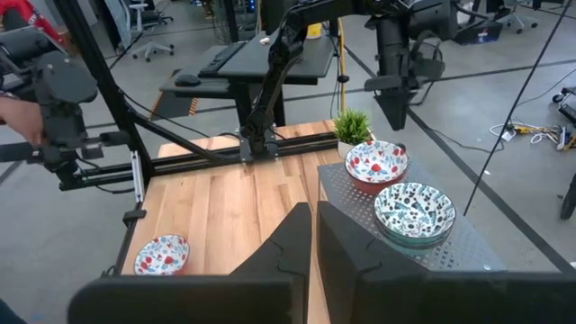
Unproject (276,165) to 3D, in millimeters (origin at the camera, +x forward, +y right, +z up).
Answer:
(940, -29, -4)

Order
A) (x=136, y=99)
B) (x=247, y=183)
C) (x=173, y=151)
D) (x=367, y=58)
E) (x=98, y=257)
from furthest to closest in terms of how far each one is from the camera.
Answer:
(x=367, y=58)
(x=136, y=99)
(x=98, y=257)
(x=173, y=151)
(x=247, y=183)

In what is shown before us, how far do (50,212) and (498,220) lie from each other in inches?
117.03

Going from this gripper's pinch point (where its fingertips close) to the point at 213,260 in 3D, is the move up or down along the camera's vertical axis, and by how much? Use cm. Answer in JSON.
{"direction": "down", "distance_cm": 20.8}

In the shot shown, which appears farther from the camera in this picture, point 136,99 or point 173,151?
point 136,99

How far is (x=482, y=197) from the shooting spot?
1879 mm

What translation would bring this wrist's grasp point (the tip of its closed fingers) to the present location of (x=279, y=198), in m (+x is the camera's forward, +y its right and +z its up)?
(0.716, -0.028, -0.079)

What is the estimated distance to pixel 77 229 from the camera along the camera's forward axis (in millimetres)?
1924

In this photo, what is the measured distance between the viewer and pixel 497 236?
1.644 metres

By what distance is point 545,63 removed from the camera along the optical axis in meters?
3.285

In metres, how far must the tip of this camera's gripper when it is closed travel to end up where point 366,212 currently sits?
0.484

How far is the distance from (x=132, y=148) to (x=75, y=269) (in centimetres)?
132.4

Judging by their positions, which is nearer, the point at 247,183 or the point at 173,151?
the point at 247,183

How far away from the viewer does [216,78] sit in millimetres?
1344

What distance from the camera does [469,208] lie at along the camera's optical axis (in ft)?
5.962

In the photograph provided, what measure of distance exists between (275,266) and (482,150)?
8.674ft

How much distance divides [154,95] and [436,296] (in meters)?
3.782

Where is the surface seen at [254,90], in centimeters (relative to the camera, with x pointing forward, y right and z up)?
(132.4, -14.3, 33.3)

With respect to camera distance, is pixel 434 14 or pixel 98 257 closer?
pixel 434 14

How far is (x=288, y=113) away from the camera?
2.873 meters

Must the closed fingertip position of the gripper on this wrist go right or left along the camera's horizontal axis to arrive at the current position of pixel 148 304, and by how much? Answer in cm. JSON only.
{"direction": "left", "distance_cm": 2.8}

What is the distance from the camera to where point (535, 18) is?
4.525 metres

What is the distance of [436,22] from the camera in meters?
0.486

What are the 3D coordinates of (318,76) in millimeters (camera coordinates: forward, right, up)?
(1129, 125, 340)

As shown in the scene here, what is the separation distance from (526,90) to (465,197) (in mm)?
1843

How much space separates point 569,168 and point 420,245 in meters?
2.385

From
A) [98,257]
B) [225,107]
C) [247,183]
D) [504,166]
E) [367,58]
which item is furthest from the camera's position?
[367,58]
